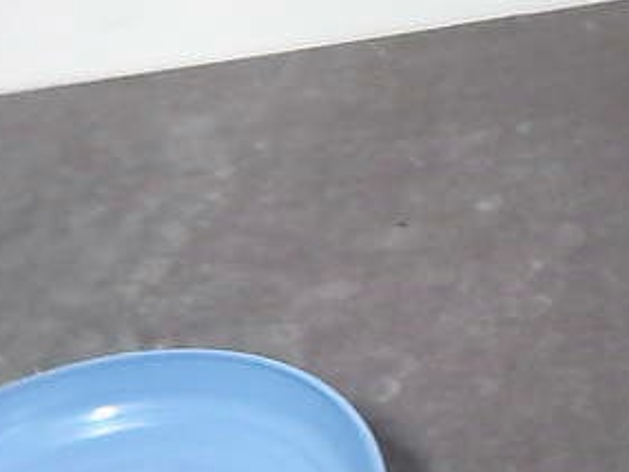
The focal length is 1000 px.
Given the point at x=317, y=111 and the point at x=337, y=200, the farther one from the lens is the point at x=317, y=111.
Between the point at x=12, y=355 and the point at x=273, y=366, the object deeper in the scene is the point at x=12, y=355.
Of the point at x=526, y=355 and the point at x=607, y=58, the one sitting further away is the point at x=607, y=58.
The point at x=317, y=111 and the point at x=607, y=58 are 17 centimeters apart.
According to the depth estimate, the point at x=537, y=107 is 54 centimeters from the camera.
